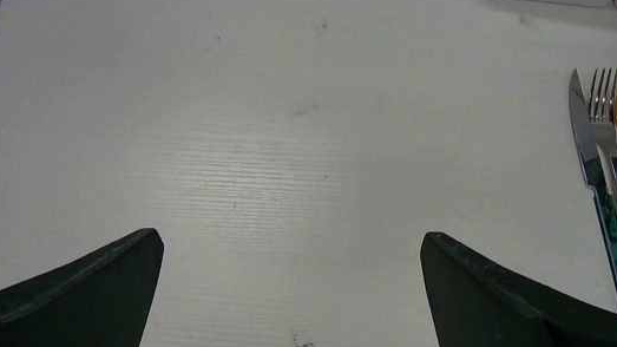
- Should the knife located at x=612, y=230 go down or up in the frame in order to reach the fork located at x=602, y=95?
- Up.
- Would advancing the gripper 16 cm along its pointing direction carry the fingertips beyond the point level with the fork located at x=602, y=95? Reply YES or NO.
- NO.
- Seen in this image, does the knife located at x=612, y=230 lie left or right of the gripper?
- Right.
- Will moving the gripper forward by 20 cm overshoot the knife located at x=612, y=230 at the fingertips? Reply YES or NO.
- YES.
- Looking at the image, are the gripper's fingertips to the left or to the right of the fork located at x=602, y=95?
- Left.
